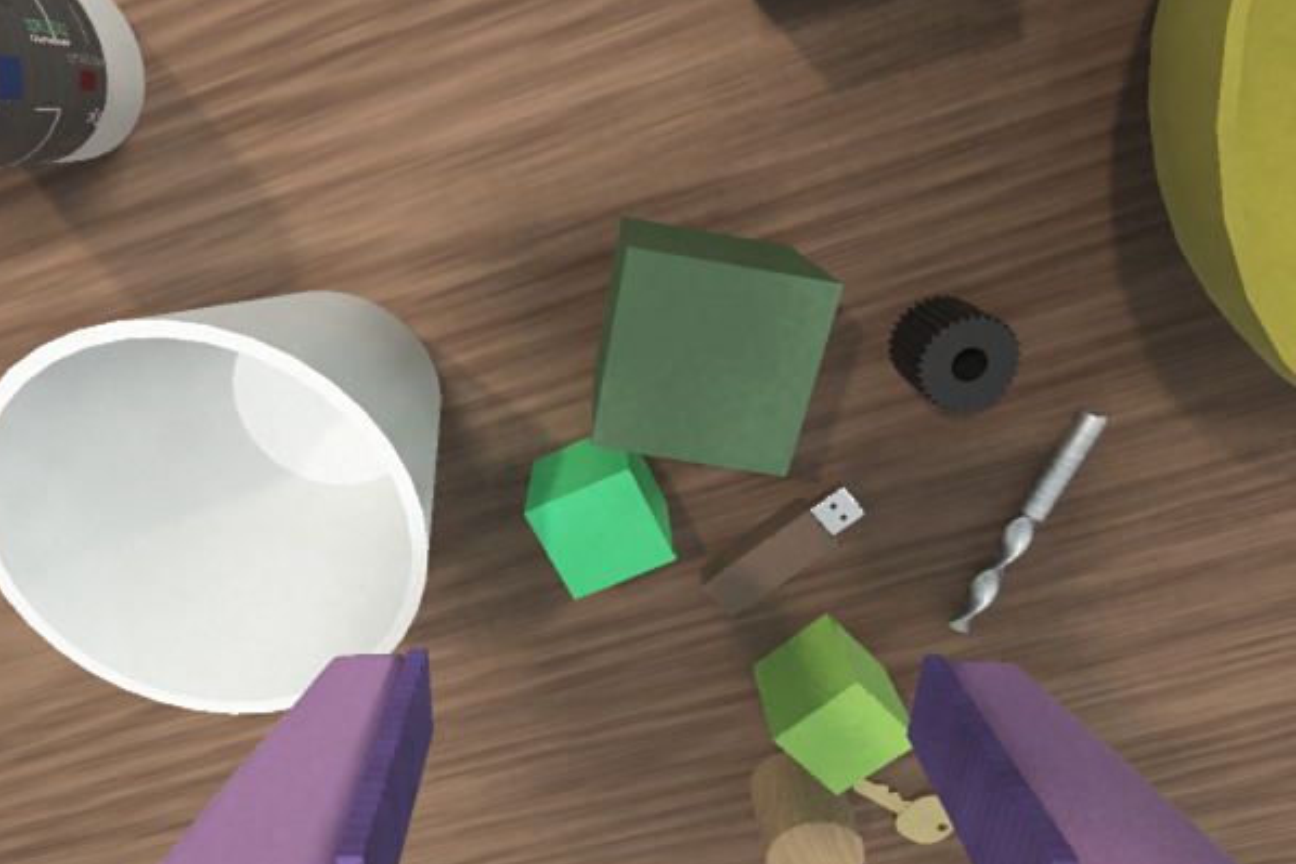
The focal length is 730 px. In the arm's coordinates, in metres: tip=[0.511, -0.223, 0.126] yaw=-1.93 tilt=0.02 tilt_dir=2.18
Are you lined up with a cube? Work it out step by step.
Cube: at (709, 347)
Going straight down, the gripper lands at: (635, 383)
Gap right in the image ≈ 0.016 m
Gap up in the image ≈ 0.009 m
Image right, in the arm's axes = (cos(yaw), sin(yaw)) = (cos(-1.93), sin(-1.93)) = (-0.352, -0.936)
Image up, in the arm's axes = (-sin(yaw), cos(yaw)) = (0.936, -0.352)
Move = gap right · image right + gap up · image up = 0.016 · (-0.352, -0.936) + 0.009 · (0.936, -0.352) = (0.003, -0.018) m
Goal = tip + move = (0.511, -0.223) + (0.003, -0.018) = (0.514, -0.241) m
Length of the move = √(0.003² + (-0.018)²) = 0.018 m
Lined up (within 0.02 m)? 0.018 < 0.02, so yes
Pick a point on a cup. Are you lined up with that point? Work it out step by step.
Cup: at (213, 494)
Going straight down, the gripper lands at: (635, 383)
Gap right in the image ≈ -0.110 m
Gap up in the image ≈ -0.041 m
Image right, in the arm's axes = (cos(yaw), sin(yaw)) = (cos(-1.93), sin(-1.93)) = (-0.352, -0.936)
Image up, in the arm's axes = (-sin(yaw), cos(yaw)) = (0.936, -0.352)
Move = gap right · image right + gap up · image up = -0.110 · (-0.352, -0.936) + (-0.041) · (0.936, -0.352) = (0.000, 0.117) m
Goal = tip + move = (0.511, -0.223) + (0.000, 0.117) = (0.511, -0.106) m
Length of the move = √(0.000² + 0.117²) = 0.117 m
Lined up (within 0.02 m)? 0.117 ≥ 0.02, so no
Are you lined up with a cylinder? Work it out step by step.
Cylinder: at (805, 826)
Going straight down, the gripper lands at: (635, 383)
Gap right in the image ≈ 0.064 m
Gap up in the image ≈ -0.158 m
Image right, in the arm's axes = (cos(yaw), sin(yaw)) = (cos(-1.93), sin(-1.93)) = (-0.352, -0.936)
Image up, in the arm's axes = (-sin(yaw), cos(yaw)) = (0.936, -0.352)
Move = gap right · image right + gap up · image up = 0.064 · (-0.352, -0.936) + (-0.158) · (0.936, -0.352) = (-0.170, -0.004) m
Goal = tip + move = (0.511, -0.223) + (-0.170, -0.004) = (0.341, -0.227) m
Length of the move = √((-0.170)² + (-0.004)²) = 0.170 m
Lined up (within 0.02 m)? 0.170 ≥ 0.02, so no
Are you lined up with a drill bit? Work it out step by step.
Drill bit: at (1032, 509)
Going straight down, the gripper lands at: (635, 383)
Gap right in the image ≈ 0.124 m
Gap up in the image ≈ -0.052 m
Image right, in the arm's axes = (cos(yaw), sin(yaw)) = (cos(-1.93), sin(-1.93)) = (-0.352, -0.936)
Image up, in the arm's axes = (-sin(yaw), cos(yaw)) = (0.936, -0.352)
Move = gap right · image right + gap up · image up = 0.124 · (-0.352, -0.936) + (-0.052) · (0.936, -0.352) = (-0.092, -0.098) m
Goal = tip + move = (0.511, -0.223) + (-0.092, -0.098) = (0.419, -0.321) m
Length of the move = √((-0.092)² + (-0.098)²) = 0.134 m
Lined up (within 0.02 m)? 0.134 ≥ 0.02, so no
